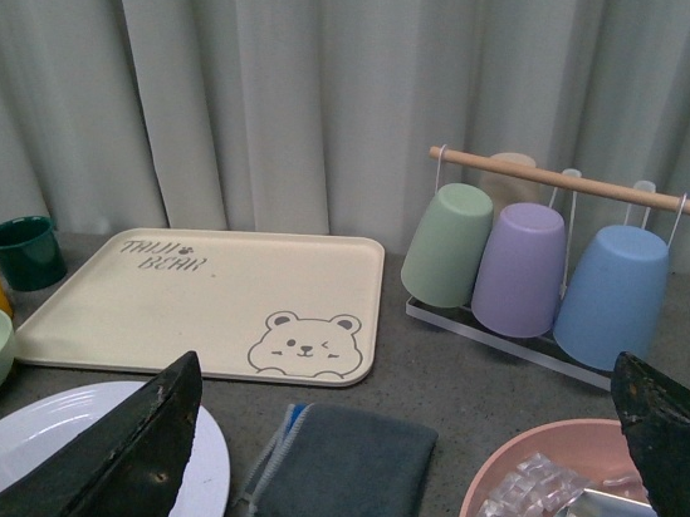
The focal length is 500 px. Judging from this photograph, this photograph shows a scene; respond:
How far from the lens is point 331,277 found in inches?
24.67

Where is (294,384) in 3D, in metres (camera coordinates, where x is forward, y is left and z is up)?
(0.472, 0.047, -0.118)

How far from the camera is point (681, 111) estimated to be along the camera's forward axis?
1.804 ft

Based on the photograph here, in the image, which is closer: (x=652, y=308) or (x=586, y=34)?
(x=652, y=308)

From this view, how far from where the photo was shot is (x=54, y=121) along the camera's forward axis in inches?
25.92

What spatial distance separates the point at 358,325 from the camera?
0.54 m

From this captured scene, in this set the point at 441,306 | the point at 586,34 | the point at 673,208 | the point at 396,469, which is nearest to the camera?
the point at 396,469

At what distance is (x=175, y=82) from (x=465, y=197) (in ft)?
1.18

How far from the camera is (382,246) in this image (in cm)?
68.5

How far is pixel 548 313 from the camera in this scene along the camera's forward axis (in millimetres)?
437

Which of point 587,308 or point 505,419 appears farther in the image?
point 505,419

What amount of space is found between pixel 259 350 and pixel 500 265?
9.92 inches

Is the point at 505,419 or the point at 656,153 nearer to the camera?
the point at 505,419

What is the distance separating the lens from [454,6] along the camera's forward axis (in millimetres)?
517

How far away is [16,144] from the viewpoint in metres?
0.68

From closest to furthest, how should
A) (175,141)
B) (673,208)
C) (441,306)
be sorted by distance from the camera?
(673,208) < (441,306) < (175,141)

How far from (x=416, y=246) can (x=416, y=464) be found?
20.0cm

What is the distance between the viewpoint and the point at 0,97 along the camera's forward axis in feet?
2.11

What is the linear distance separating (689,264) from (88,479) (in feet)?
2.44

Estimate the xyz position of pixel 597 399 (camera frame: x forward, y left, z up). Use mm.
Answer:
(450, -230, -129)

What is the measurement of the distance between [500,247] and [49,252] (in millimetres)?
537

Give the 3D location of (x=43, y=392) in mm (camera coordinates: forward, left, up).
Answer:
(474, 284, -126)

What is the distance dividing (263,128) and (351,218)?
0.558 ft
